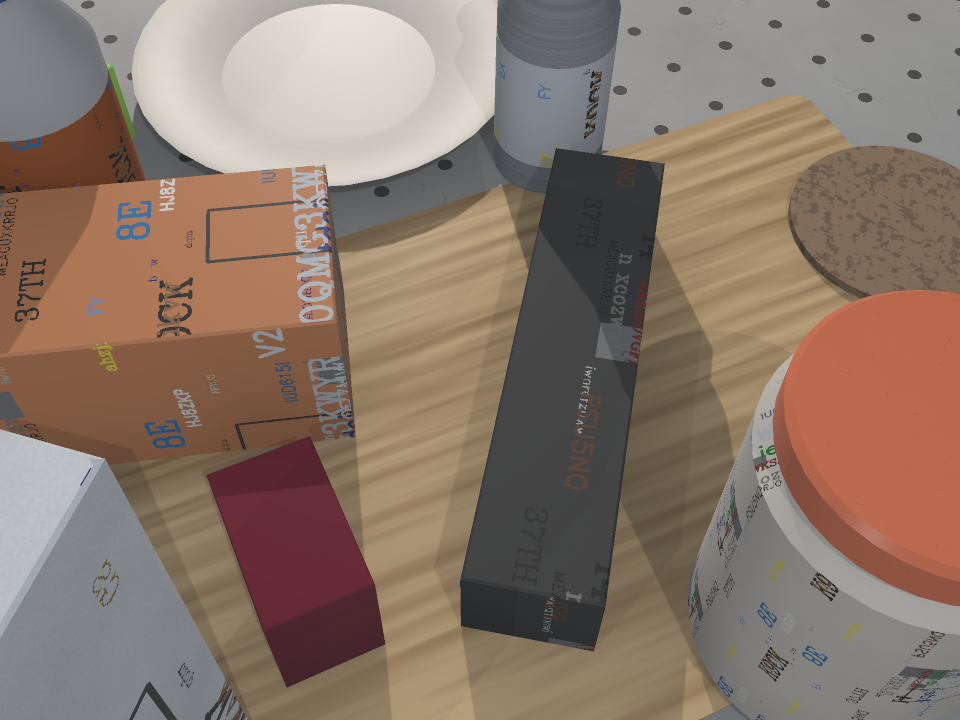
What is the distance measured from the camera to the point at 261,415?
0.360 metres

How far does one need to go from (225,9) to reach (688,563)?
33.9 centimetres

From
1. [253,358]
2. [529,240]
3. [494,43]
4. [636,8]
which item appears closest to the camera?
[253,358]

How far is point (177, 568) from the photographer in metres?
0.350

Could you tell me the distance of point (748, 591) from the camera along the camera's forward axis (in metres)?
0.278

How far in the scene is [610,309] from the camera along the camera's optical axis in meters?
0.368

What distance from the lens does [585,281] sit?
14.77 inches

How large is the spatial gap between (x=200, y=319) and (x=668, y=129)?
0.245 metres

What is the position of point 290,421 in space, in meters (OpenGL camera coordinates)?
(-0.065, -0.021, -0.365)

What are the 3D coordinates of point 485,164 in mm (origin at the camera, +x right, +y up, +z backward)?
(2, 85, -462)

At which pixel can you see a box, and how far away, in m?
[565, 408], 0.344 m

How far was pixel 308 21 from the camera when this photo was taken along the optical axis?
512mm

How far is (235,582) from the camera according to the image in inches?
13.68

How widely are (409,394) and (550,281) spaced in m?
0.067

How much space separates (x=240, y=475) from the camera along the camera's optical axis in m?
0.318

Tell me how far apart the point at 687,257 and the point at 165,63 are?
0.816 ft

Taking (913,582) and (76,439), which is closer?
(913,582)

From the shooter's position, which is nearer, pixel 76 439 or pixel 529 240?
pixel 76 439
